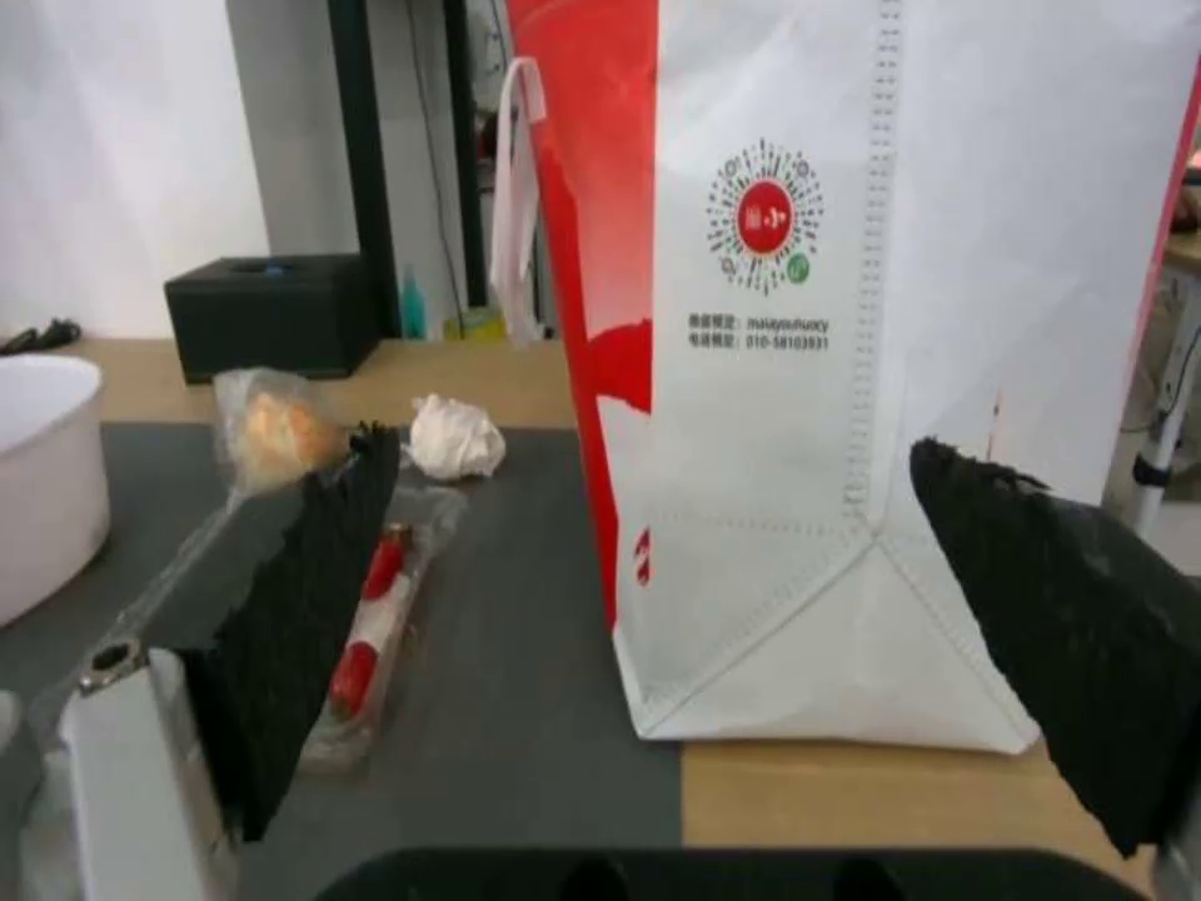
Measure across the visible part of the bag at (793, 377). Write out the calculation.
Physical size ≈ 25.2 cm
Opposite edges: (572, 377), (1130, 377)
Size in pixels = 1130 − 572 = 558 px
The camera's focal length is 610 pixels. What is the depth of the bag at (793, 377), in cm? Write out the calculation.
Distance from the camera = focal length × physical size / size in pixels = 610 × 25.2 / 558 = 27.5 cm
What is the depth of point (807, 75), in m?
0.240
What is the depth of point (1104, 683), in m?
0.081
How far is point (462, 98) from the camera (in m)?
1.427
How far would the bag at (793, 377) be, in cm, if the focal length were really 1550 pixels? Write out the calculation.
Distance from the camera = focal length × physical size / size in pixels = 1550 × 25.2 / 558 = 70.0 cm
